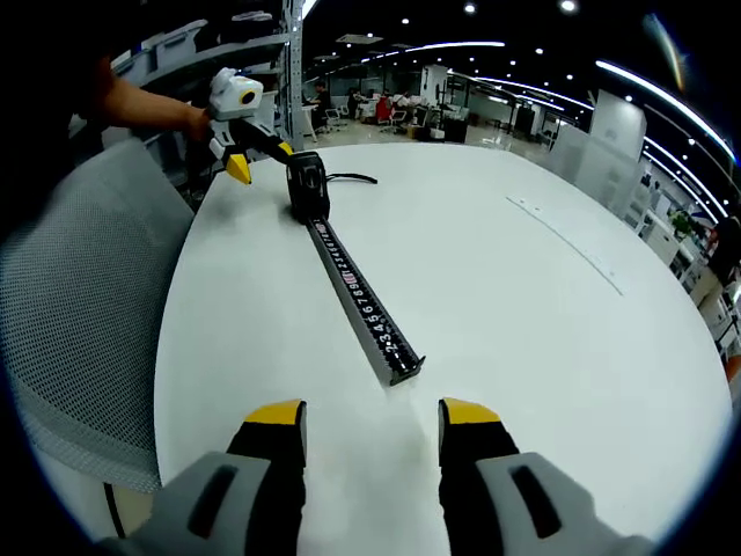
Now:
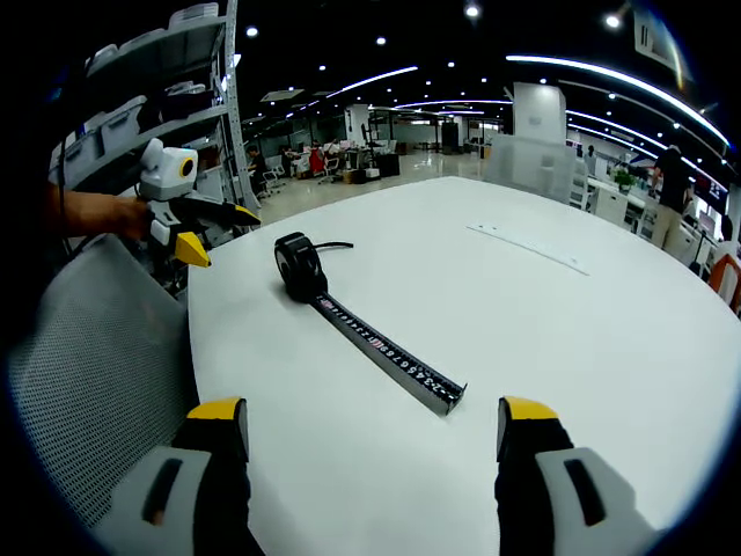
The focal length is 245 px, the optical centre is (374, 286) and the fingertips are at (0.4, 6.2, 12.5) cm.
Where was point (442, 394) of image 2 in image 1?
[393, 359]
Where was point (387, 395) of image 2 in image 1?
[336, 338]
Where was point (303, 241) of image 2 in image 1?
[314, 160]
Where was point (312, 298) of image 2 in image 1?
[308, 219]
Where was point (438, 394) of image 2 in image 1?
[388, 357]
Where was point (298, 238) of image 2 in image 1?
[309, 155]
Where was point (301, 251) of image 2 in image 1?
[307, 169]
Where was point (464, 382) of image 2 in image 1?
[422, 354]
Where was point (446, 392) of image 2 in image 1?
[399, 357]
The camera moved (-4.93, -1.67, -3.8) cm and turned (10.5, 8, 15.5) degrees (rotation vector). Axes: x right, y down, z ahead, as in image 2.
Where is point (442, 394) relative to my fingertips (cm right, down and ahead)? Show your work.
Same point in image 1: (393, 359)
Lens distortion: too large to triangulate
Depth by eye ≈ 18.4 cm
Right of the camera ≈ 5.6 cm
Down from the camera ≈ 9.0 cm
Offset = (right, down, depth) - fingertips = (5.6, 9.0, 18.4) - (0.4, 6.2, 12.5) = (5.2, 2.8, 5.9) cm
Between the fingers? no
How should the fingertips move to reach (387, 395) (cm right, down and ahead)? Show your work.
Same point in image 1: (336, 338)
Lens distortion: small
With the camera's turn undone = (336, 338) rotated by (-10.5, -8, -15.5) degrees = (320, 403)
Shift in x = 320 - 387 = -67 px
Pixels from centre = 320 - 374 = -54 px
Depth = (focal length · move right - pixels from centre · move ahead) / shift = (245 · (-4.93) - (-54) · (-3.8)) / (-67) = (-1207.85 - 205.2) / (-67) = -1413.05 / (-67) = 21.1 cm
Right of the camera ≈ 1.2 cm
Down from the camera ≈ 10.1 cm
Offset = (right, down, depth) - fingertips = (1.2, 10.1, 21.1) - (0.4, 6.2, 12.5) = (0.8, 3.9, 8.6) cm
Between the fingers? no
